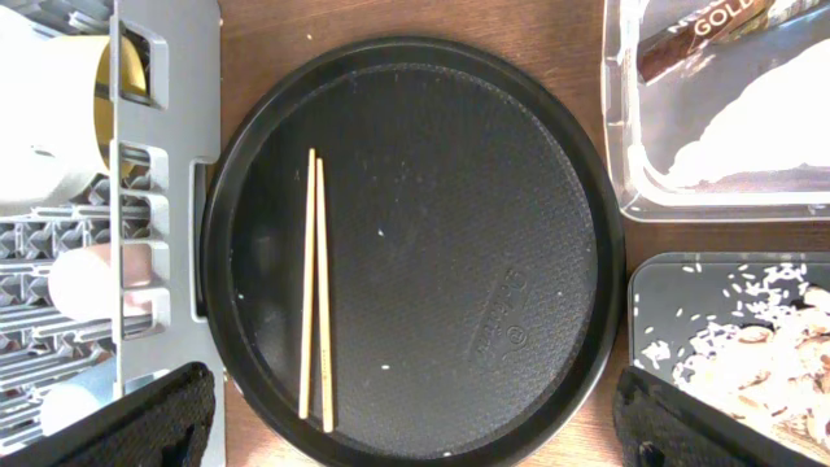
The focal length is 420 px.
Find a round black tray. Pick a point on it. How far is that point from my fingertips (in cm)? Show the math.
Where the fingertips would meet: at (410, 387), depth ≈ 9.5 cm
Round black tray: at (453, 155), depth ≈ 33.5 cm
Ahead = object depth - fingertip depth = 33.5 - 9.5 = 24.0 cm
Right of the fingertips ≈ 3.3 cm
Down from the fingertips ≈ -9.7 cm
Straight-line distance = √(ahead² + right² + down²) = √(24.0² + 3.3² + (-9.7)²) = 26.1 cm
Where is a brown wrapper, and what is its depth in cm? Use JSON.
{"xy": [707, 31], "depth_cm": 24.8}
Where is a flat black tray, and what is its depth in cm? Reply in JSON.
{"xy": [645, 292], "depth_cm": 29.1}
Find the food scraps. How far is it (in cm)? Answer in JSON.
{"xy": [765, 370], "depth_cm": 26.4}
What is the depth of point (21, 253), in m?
0.488
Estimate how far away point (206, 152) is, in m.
0.399
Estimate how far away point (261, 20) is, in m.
0.405
